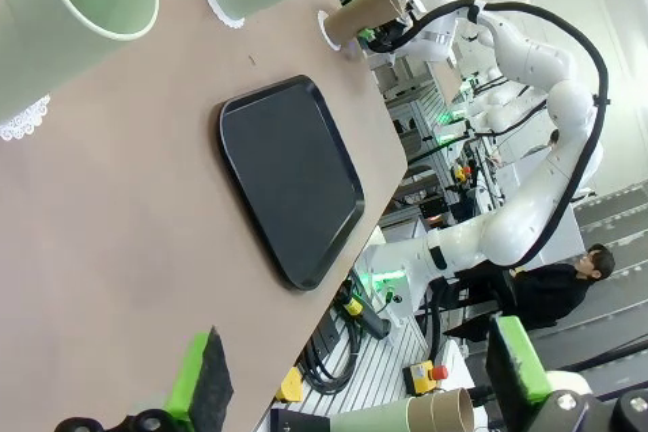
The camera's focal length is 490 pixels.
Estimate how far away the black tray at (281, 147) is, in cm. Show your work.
Physical span ~ 25.8 cm
Edge pixels: (256, 92), (333, 260)
Span in the image = sqrt((333 - 256)**2 + (260 - 92)**2) = 185 px
Distance = focal length * physical span / span in the image = 490 * 25.8 / 185 = 68.3 cm
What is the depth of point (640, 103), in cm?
474.2
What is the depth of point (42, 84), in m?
0.253
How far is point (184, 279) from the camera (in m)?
0.430
